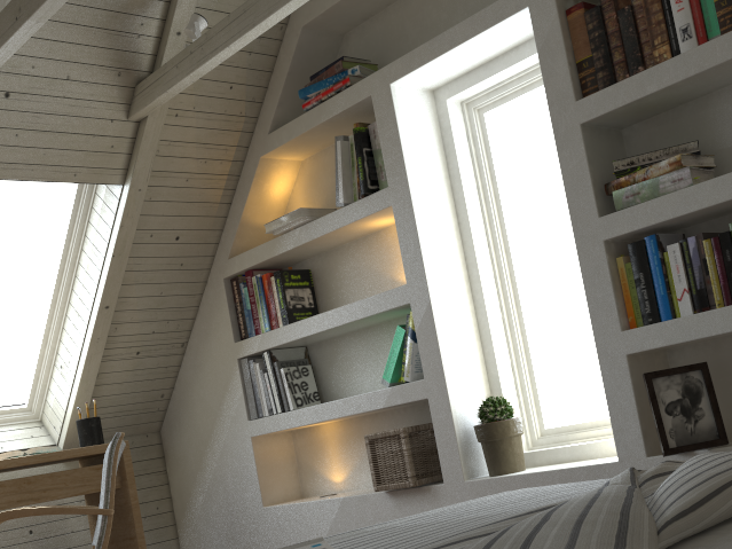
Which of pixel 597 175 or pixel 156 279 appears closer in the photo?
pixel 597 175

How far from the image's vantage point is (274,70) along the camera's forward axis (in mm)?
3849

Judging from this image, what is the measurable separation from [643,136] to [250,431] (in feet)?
6.53

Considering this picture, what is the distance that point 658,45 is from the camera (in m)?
2.67

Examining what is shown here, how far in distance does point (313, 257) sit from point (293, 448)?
805 mm

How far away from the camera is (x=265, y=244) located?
393 centimetres

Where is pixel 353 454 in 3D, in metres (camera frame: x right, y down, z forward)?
(-0.05, 0.70, 3.89)

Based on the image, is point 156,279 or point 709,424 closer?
point 709,424

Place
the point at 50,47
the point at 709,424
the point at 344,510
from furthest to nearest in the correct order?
the point at 344,510 → the point at 50,47 → the point at 709,424

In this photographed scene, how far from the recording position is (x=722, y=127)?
2714 mm

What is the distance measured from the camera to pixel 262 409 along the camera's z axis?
3.99 meters

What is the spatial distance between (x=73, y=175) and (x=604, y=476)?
207cm

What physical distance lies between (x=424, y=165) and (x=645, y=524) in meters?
2.39

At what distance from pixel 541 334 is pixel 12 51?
6.00 feet

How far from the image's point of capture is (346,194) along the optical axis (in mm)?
3557

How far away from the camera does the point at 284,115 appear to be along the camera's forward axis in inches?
153

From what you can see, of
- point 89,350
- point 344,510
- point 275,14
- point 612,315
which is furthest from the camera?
point 89,350

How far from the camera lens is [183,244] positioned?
4.05 m

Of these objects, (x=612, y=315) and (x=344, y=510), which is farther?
(x=344, y=510)

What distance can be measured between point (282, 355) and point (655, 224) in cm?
179

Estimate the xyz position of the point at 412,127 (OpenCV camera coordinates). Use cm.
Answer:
(16, -48, 341)

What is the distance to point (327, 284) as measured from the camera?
398 centimetres

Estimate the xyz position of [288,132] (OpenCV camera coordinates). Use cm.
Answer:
(-28, -52, 380)
